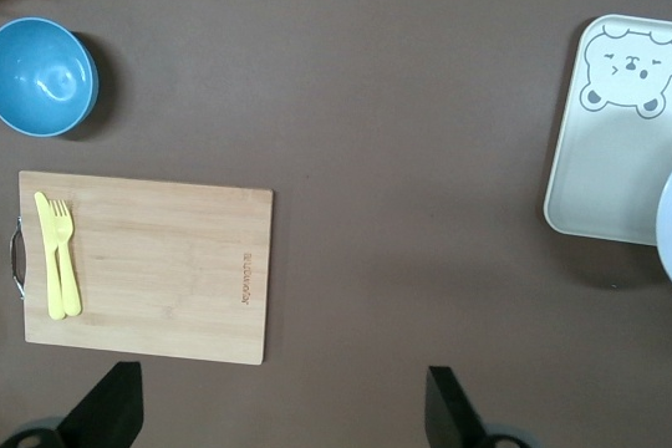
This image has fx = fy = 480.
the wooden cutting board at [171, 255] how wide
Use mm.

about 323mm

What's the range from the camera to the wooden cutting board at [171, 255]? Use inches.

about 24.7in

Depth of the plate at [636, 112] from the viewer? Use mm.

about 587mm

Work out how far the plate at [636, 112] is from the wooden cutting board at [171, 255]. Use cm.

about 61.1cm

